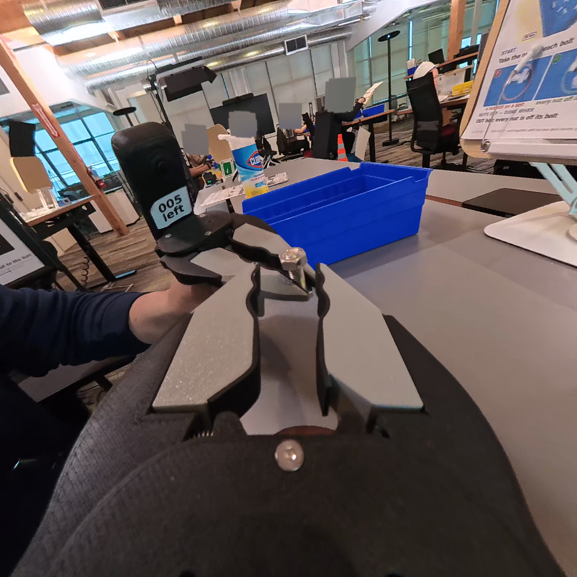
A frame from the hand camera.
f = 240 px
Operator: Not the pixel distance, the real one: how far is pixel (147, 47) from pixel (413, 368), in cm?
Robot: About 651.3cm.
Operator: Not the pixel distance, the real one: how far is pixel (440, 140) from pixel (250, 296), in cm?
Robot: About 304.2cm.
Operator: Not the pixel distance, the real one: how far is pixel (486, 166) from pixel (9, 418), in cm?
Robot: About 385.5cm.
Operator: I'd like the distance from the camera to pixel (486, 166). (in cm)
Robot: 273.5cm from the camera.
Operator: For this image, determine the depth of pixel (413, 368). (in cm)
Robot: Pixel (413, 368) sits about 7.3cm away.
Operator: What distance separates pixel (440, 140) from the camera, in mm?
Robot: 2337mm, roughly.
